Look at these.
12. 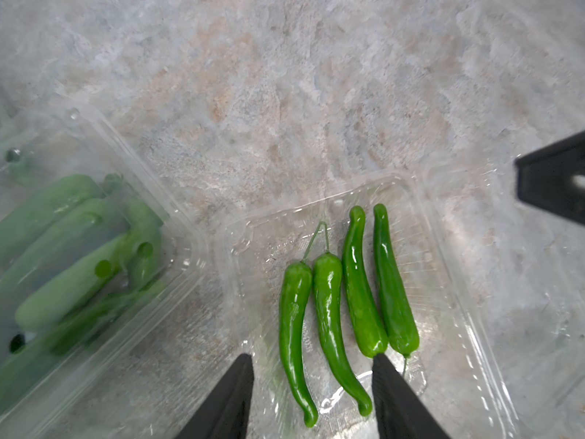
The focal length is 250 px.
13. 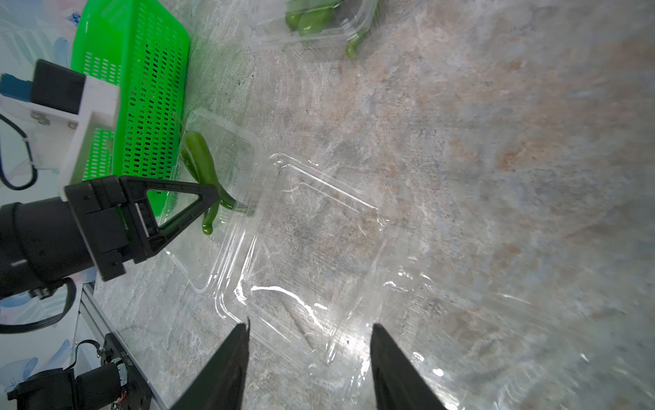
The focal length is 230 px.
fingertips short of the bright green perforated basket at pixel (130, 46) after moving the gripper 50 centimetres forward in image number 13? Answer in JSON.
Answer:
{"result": false}
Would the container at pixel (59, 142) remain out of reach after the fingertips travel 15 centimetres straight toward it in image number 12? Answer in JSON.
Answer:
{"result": true}
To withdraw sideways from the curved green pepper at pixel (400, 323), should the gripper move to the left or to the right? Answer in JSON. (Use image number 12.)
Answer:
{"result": "left"}
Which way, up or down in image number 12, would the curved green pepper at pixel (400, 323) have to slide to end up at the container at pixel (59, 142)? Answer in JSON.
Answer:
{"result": "up"}
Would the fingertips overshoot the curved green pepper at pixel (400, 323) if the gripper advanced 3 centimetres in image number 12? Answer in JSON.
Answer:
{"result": false}
